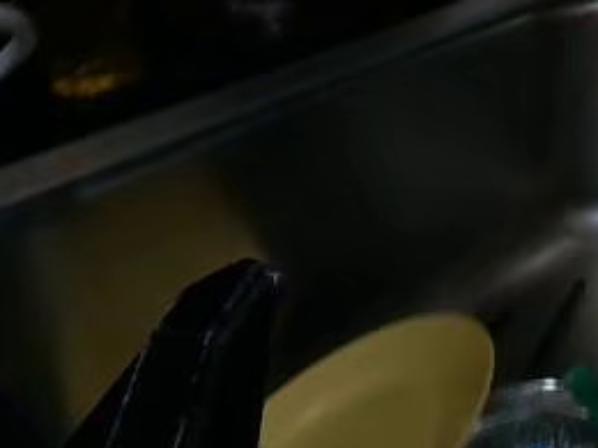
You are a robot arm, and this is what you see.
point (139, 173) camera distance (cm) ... 47.1
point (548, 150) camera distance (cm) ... 62.1
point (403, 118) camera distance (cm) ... 55.4
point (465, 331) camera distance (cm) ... 46.4
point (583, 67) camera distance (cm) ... 60.3
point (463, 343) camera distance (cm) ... 46.0
